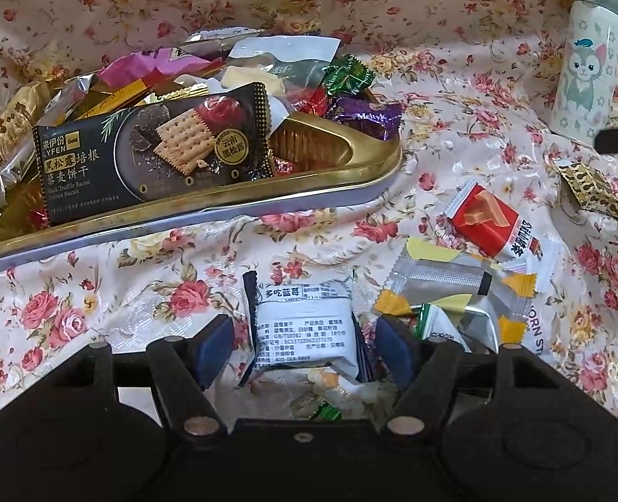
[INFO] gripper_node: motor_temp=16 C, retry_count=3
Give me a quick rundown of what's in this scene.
A black gripper is at the bottom edge, over a flower-print cloth with several wrapped snacks lying on it. A gold tray heaped with more packets is at the left, and a pale container with a cartoon cat on it stands at the top right.

Camera distance of the gold tray at column 348, row 173 (m)?
0.177 m.

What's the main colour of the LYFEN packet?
The LYFEN packet is mainly black.

I'd like the distance from the camera to the point at column 257, row 407. (Unit: m)
0.142 m.

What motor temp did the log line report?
16 C

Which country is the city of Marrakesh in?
Marrakesh is in Morocco.

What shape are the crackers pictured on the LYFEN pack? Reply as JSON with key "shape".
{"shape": "square"}

The black cracker pack at column 153, row 150 and the gold patterned packet at column 589, row 187: which of them is farther from the lens?
The gold patterned packet.

